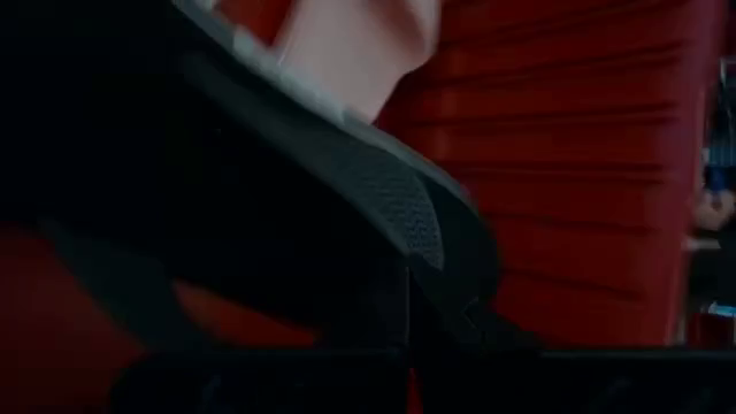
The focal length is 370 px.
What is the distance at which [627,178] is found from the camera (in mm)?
196

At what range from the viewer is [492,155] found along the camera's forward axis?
0.821ft

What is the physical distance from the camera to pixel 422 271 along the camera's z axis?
0.299 ft

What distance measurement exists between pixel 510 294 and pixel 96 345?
0.718ft

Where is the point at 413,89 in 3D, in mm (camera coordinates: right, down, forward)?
(35, -100, 305)

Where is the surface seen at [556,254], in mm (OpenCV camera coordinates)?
(106, 25, 213)

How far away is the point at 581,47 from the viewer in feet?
0.74

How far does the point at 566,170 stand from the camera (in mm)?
217

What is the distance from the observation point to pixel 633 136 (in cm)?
19.8

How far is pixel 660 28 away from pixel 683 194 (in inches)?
3.67

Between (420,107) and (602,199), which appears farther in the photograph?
(420,107)

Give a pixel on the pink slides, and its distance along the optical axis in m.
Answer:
(358,46), 0.256 m

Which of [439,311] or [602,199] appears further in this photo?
[602,199]

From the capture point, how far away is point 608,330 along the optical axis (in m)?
0.19

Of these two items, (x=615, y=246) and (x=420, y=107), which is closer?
(x=615, y=246)

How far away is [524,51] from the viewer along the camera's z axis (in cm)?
24.8

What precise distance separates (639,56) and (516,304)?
6.07 inches

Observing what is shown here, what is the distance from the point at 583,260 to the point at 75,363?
25.6 cm
